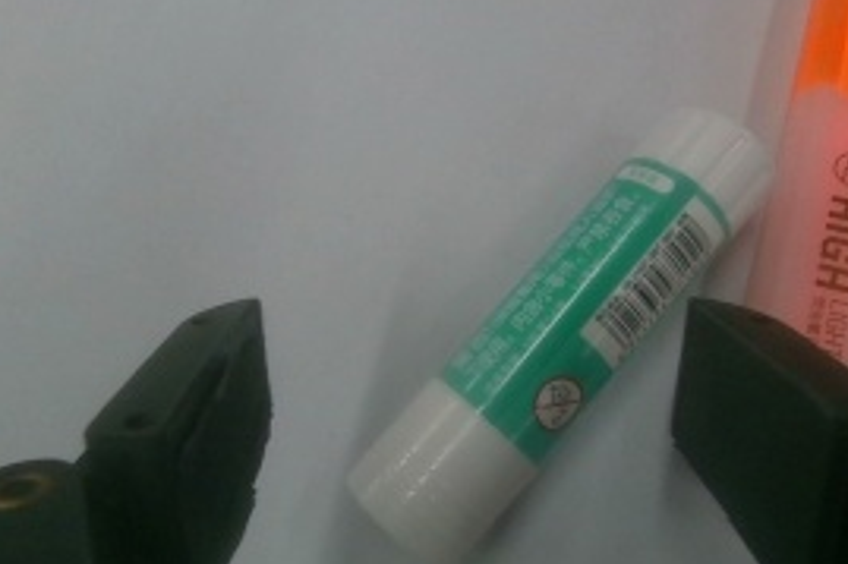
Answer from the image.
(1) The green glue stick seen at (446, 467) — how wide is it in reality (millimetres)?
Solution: 22 millimetres
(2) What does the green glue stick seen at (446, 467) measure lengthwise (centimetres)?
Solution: 9.6 centimetres
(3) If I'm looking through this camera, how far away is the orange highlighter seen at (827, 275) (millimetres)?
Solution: 124 millimetres
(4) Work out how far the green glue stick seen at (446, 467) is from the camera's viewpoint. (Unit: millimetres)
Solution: 117 millimetres
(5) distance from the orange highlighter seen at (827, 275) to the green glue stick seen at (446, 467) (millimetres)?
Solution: 78 millimetres
